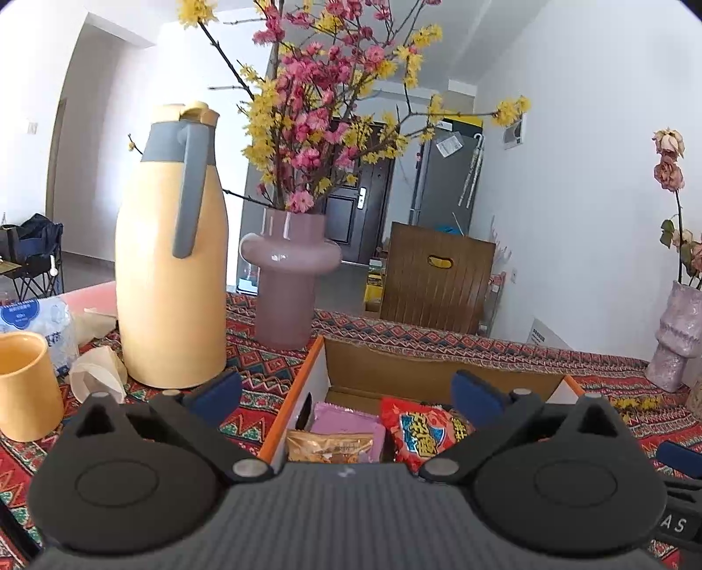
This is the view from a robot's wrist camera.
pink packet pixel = (347,423)
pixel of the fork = not in this picture
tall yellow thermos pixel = (171,263)
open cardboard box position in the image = (307,377)
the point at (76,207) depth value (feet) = 8.7
